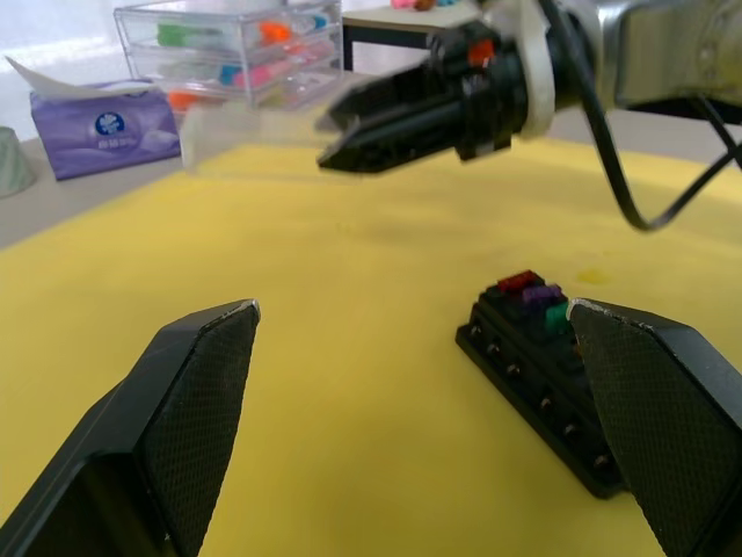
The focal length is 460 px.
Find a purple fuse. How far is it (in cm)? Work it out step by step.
Pixel: (537, 296)
Opposite edges: (522, 299), (561, 294)
Size in the image = sqrt((561 - 522)**2 + (299 - 294)**2) = 39 px
Actual size ~ 1.8 cm
Distance from the camera = focal length * actual size / size in the image = 460 * 1.8 / 39 = 21.2 cm
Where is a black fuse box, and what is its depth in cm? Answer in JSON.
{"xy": [518, 335], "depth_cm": 19.7}
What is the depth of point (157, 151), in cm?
46.2
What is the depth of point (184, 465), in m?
0.07
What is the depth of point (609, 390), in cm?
8.5
